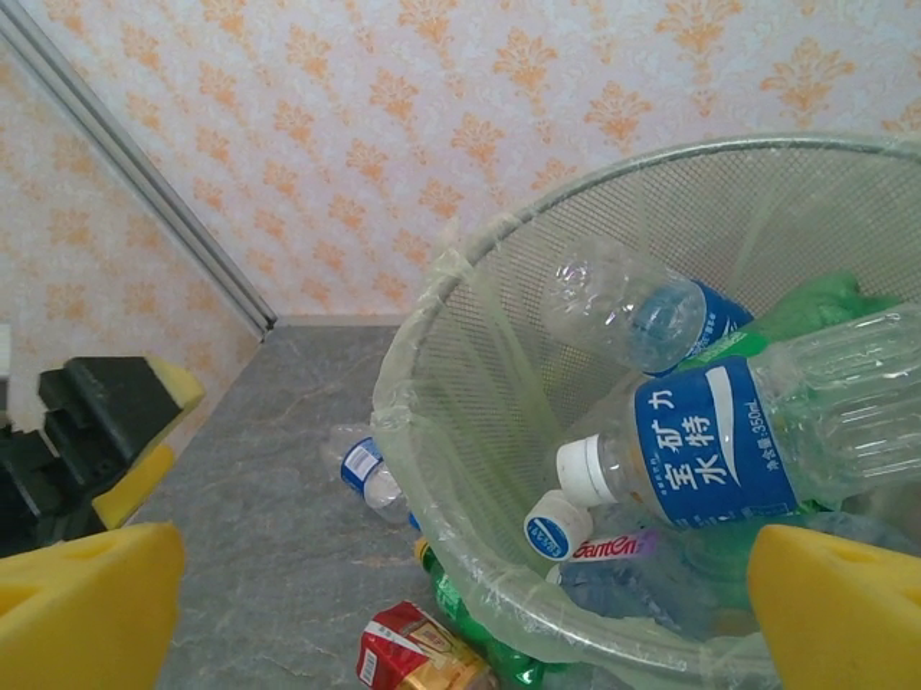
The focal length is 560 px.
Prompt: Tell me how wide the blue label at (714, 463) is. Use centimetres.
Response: It's about 4.6 centimetres across.

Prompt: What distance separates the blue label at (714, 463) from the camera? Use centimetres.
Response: 20.5 centimetres from the camera.

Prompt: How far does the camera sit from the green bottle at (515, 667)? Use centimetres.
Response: It's 37.8 centimetres away.

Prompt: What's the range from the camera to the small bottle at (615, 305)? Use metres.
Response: The small bottle at (615, 305) sits about 0.311 metres away.

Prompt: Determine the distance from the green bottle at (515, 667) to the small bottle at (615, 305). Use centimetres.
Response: Around 25.5 centimetres, point to point.

